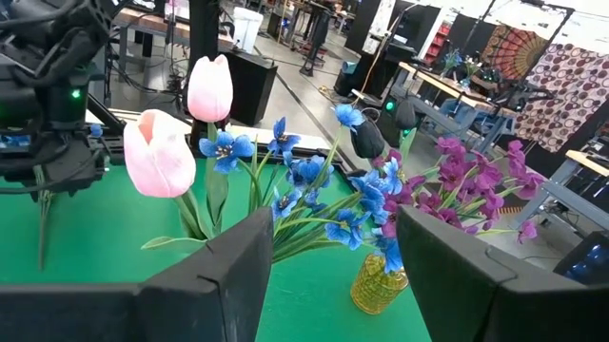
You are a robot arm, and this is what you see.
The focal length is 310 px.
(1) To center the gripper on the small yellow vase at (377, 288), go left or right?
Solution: right
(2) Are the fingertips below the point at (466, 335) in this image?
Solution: no
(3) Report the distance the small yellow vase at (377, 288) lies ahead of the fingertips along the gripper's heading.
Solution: 27.5 cm
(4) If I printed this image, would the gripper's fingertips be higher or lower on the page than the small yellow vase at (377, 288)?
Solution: higher
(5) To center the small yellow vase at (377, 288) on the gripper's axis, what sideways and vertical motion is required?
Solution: right by 10.1 cm; down by 27.9 cm
